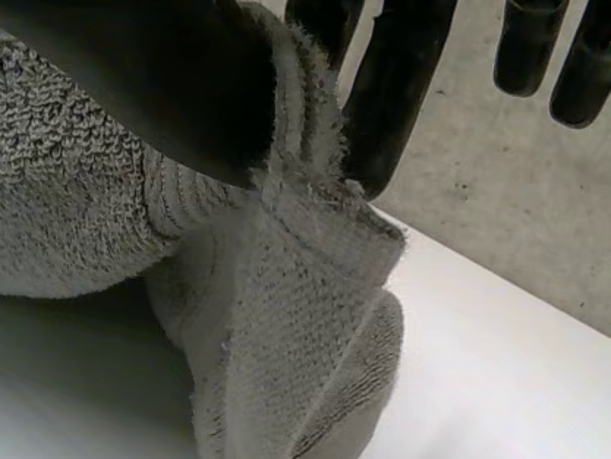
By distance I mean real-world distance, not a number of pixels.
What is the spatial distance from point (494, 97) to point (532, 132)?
0.061m

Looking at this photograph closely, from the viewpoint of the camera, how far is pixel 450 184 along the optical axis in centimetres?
70.5

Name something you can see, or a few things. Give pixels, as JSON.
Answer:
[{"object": "towel", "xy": [265, 295]}]

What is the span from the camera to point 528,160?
654 mm

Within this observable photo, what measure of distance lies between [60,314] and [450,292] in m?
0.383

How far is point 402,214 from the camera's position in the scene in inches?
29.28

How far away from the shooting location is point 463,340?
0.521 m

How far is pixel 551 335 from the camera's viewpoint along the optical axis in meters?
0.587

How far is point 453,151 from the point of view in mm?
698

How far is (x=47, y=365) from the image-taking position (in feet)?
1.105

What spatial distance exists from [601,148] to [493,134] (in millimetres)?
121

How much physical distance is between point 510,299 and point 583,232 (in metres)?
0.114

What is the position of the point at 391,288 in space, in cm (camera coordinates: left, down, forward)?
(-8.6, 5.9, 57.0)

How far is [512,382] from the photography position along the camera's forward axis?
486 mm

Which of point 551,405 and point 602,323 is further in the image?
point 602,323

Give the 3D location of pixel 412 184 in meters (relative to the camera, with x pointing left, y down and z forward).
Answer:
(-0.137, -0.057, 0.731)

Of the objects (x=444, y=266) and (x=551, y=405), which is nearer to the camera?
(x=551, y=405)
